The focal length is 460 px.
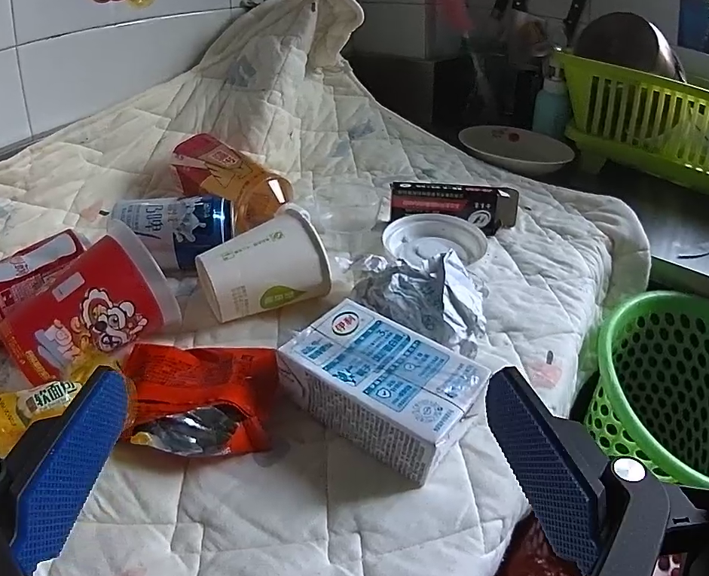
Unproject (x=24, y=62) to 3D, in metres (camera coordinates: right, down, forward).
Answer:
(-0.350, -0.235, 0.360)

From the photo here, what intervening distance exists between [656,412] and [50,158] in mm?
783

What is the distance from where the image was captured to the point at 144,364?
0.277m

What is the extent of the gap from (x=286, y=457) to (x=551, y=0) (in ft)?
3.203

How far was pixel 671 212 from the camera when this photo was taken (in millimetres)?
544

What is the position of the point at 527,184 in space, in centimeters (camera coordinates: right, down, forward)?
(22.8, -13.0, 56.8)

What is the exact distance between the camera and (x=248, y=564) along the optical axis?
0.192m

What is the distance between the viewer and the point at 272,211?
42.8 cm

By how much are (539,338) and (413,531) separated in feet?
0.603

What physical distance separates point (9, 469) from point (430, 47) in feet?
2.906

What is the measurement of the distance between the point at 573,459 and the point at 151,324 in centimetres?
27.9

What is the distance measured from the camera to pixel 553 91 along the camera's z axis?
0.697 m

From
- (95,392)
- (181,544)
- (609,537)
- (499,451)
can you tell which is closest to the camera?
(609,537)

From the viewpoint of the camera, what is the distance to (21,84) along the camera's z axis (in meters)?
0.368

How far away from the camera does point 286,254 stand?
12.79 inches

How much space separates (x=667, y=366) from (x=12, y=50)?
32.63 inches

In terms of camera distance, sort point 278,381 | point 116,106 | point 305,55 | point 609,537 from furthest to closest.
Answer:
1. point 305,55
2. point 116,106
3. point 278,381
4. point 609,537

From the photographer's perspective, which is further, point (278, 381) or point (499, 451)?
point (278, 381)

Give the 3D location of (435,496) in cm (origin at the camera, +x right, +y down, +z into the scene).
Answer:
(4.5, 11.2, 23.0)

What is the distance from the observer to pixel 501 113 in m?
0.836

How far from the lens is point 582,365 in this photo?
1.239ft

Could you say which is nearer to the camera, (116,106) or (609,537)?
(609,537)

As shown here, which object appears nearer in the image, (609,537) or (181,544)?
(609,537)
